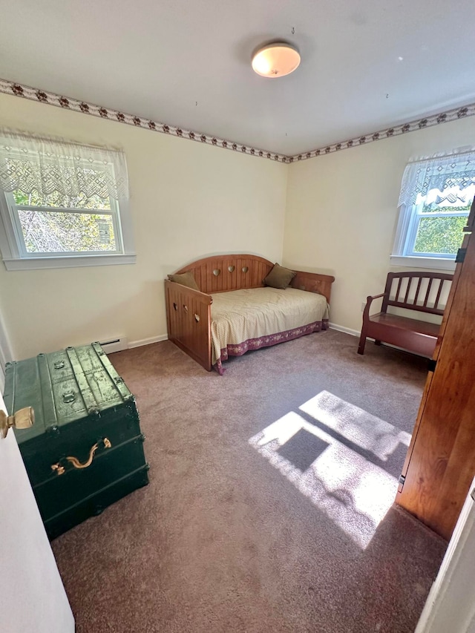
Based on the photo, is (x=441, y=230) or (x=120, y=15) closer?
(x=120, y=15)

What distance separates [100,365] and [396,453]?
192 centimetres

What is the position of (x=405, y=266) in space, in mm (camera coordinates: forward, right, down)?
(2920, 1887, -558)

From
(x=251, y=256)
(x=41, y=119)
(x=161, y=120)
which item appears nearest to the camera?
(x=41, y=119)

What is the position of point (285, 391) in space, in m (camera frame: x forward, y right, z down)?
(2.28, 0.42, 0.66)

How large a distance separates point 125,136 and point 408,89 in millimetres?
2505

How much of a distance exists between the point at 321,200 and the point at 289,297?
146 cm

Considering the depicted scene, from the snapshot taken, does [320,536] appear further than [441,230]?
No

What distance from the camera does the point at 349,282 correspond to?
346cm

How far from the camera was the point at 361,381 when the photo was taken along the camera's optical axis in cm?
245

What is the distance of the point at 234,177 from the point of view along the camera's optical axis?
3.41 meters

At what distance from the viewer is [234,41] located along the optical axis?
5.15ft

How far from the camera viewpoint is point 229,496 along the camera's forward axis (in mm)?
1375

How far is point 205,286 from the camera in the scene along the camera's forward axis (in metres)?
3.51

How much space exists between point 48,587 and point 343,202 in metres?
3.95

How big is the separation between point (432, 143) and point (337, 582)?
3.51 metres

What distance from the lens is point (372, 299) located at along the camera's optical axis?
2760 mm

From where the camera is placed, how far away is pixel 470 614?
554mm

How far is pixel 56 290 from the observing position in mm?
2510

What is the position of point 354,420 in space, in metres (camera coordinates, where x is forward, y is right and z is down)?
(1.95, 0.87, 0.78)

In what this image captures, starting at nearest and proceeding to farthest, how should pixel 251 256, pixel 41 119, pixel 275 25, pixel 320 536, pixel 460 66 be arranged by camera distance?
1. pixel 320 536
2. pixel 275 25
3. pixel 460 66
4. pixel 41 119
5. pixel 251 256

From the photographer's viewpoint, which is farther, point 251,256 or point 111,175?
point 251,256

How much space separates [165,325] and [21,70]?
8.02 ft
